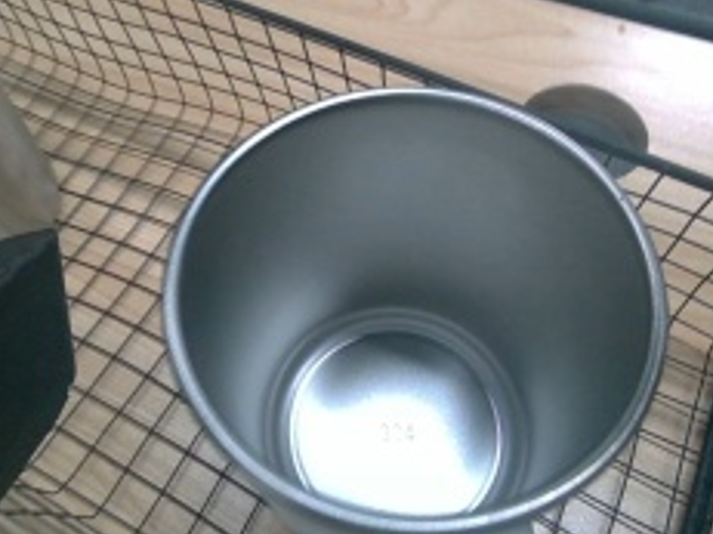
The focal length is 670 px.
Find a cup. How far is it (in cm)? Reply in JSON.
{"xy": [415, 300], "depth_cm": 17.5}
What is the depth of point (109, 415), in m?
0.210
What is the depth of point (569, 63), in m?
0.287
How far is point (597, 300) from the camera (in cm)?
13.1
